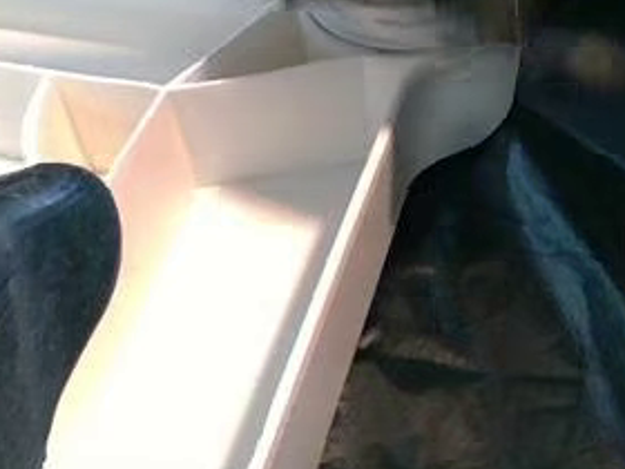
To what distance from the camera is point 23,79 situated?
0.669ft

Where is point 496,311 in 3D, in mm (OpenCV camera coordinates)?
(38, 16, 191)

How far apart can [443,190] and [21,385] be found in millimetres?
149

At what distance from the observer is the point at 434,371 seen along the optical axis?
186mm

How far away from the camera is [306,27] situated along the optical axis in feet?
0.690

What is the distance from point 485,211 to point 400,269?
24 millimetres

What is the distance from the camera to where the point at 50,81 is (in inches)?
7.84

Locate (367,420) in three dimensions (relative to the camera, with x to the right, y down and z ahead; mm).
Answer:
(11, 35, 181)

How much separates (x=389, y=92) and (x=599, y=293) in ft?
0.199

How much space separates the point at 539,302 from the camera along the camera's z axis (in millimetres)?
190

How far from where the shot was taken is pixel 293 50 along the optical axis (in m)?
0.215

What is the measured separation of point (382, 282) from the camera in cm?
20.1

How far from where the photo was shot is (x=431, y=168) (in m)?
0.220

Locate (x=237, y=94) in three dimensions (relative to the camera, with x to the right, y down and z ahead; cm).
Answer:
(-1.7, -3.1, 20.3)

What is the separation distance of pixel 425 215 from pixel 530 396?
0.166 ft

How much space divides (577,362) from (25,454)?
12.5 cm

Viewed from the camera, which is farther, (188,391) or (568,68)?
(568,68)

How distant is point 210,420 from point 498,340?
0.059 meters

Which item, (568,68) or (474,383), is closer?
(474,383)

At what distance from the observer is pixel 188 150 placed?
0.211 meters
